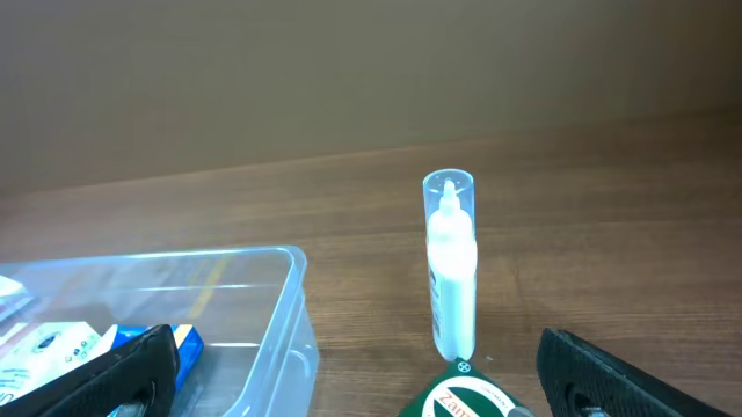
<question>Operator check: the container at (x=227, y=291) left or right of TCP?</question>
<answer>left</answer>
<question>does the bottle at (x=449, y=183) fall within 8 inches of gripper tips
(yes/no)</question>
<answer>yes</answer>
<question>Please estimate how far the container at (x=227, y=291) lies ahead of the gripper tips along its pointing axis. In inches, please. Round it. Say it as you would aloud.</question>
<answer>seven inches</answer>
